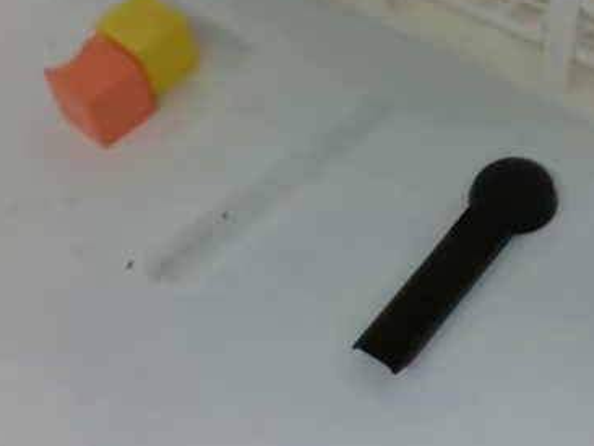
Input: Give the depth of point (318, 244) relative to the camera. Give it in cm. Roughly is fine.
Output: 46 centimeters
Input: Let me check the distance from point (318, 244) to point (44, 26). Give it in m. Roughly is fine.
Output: 0.21 meters
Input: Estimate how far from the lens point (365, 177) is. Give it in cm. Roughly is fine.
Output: 48 centimeters
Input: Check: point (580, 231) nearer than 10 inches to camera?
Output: nope
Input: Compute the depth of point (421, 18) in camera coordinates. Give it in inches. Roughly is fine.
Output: 21 inches
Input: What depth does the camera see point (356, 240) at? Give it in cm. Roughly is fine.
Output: 46 centimeters
